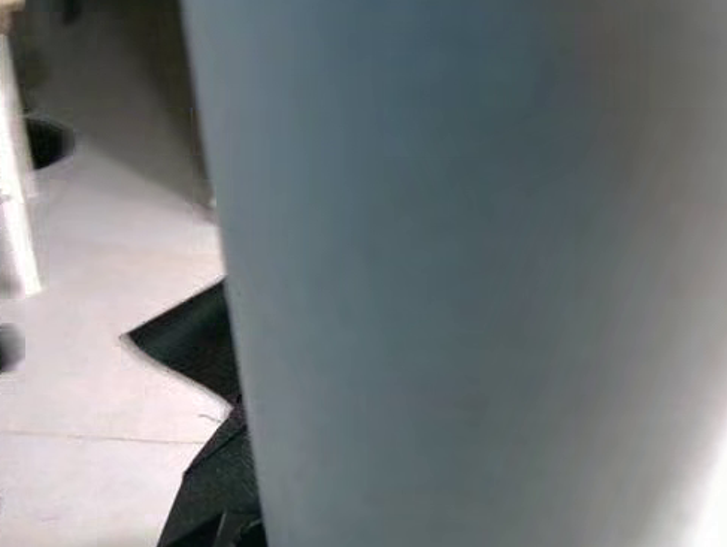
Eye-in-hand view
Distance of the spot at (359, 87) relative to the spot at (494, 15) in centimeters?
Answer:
1.0
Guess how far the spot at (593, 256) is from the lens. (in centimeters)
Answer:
4.4
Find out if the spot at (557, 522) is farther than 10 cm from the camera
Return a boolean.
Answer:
false
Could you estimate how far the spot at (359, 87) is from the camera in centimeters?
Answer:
4.3
